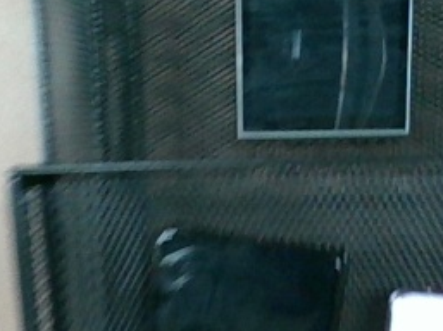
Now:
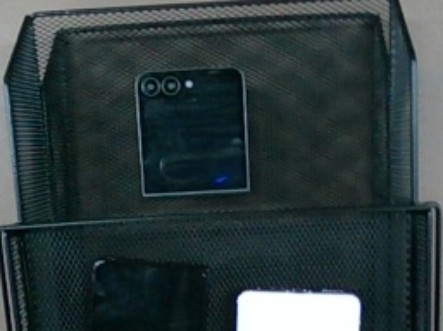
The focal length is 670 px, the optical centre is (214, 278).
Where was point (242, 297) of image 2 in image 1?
[398, 302]
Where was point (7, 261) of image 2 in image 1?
[24, 223]
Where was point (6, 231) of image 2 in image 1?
[23, 177]
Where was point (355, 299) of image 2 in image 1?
out of view
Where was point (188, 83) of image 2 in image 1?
out of view
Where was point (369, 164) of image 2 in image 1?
out of view
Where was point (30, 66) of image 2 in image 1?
out of view
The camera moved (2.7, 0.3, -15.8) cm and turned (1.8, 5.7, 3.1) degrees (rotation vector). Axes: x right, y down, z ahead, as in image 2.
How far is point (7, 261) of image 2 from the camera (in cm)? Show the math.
Match in image 1: (24, 223)
Lens distortion: small
With the camera's turn undone = (24, 223) rotated by (-1.8, -5.7, -3.1) degrees = (-52, 255)
Disparity in x = -52 − 7 = -59 px
Pixels from centre = -52 − 214 = -266 px
Depth = (focal length × move right − pixels from centre × move ahead) ÷ disparity = (670 × 2.7 − (-266) × (-15.8)) ÷ (-59) = (1809 − 4202.8) ÷ (-59) = -2393.8 ÷ (-59) = 40.6 cm
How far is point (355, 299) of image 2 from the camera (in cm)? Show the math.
Match in image 1: out of view, so can't triangulate
Estimated depth ≈ 39.7 cm
